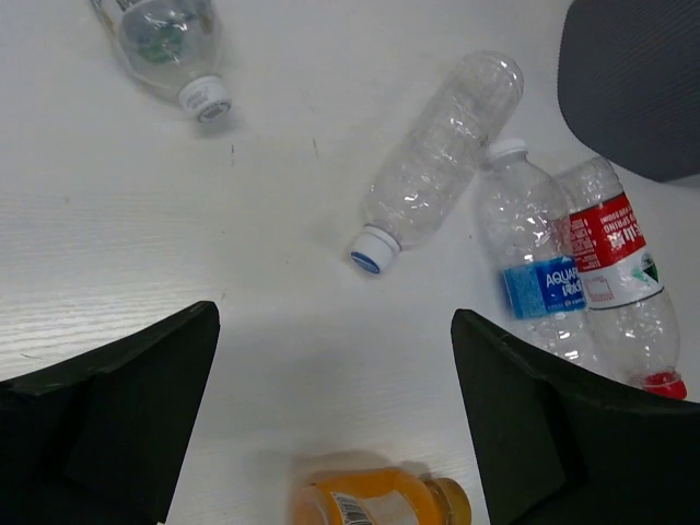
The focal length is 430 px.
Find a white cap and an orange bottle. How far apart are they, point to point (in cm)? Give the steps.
White cap: pixel (205, 101), depth ≈ 26.6 cm
Orange bottle: pixel (387, 497), depth ≈ 26.9 cm
Difference in the image plane ≈ 27.3 cm
Depth difference = 26.9 - 26.6 = 0.3 cm
Total distance = sqrt(difference in the image plane^2 + depth difference^2) = sqrt(27.3^2 + 0.3^2) = 27.3 cm
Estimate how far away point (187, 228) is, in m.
0.29
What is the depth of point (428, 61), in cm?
39.2
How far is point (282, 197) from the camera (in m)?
0.32
